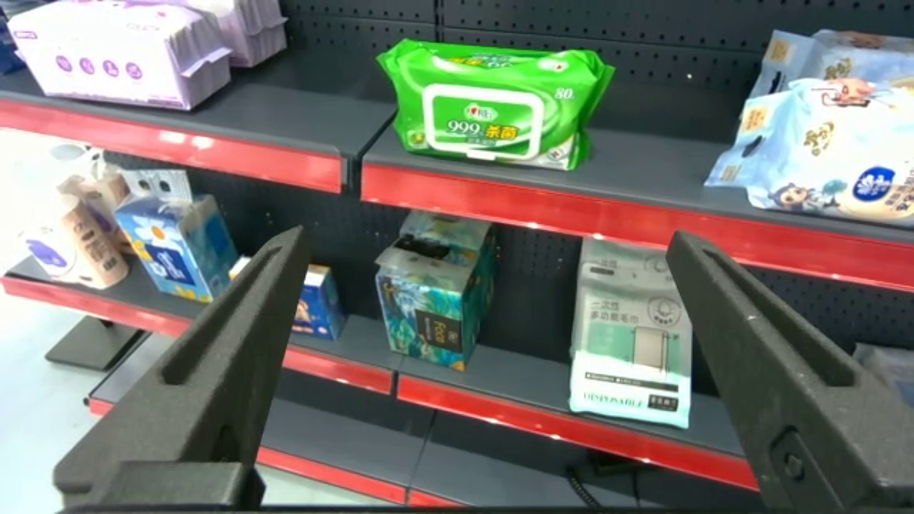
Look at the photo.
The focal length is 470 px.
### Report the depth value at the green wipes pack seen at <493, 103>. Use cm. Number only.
43.2

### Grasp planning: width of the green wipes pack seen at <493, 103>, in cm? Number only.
10.8

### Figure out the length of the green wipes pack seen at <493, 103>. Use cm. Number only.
18.9

